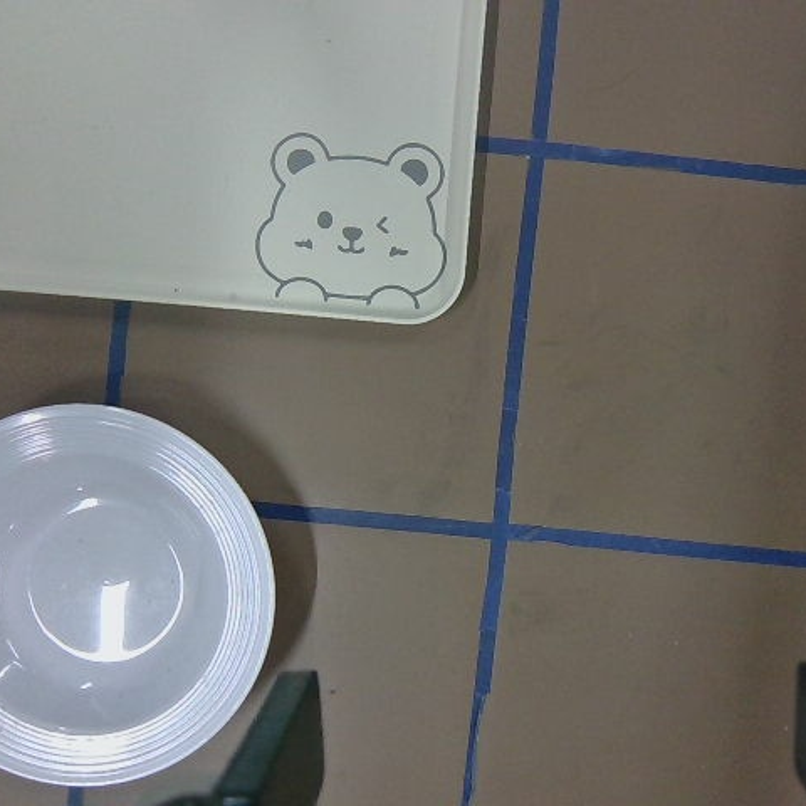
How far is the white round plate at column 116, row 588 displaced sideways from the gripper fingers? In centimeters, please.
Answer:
24.7 to the left
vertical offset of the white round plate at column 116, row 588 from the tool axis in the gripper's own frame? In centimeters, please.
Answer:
9.2 down
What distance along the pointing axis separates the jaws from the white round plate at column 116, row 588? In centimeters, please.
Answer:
31.3
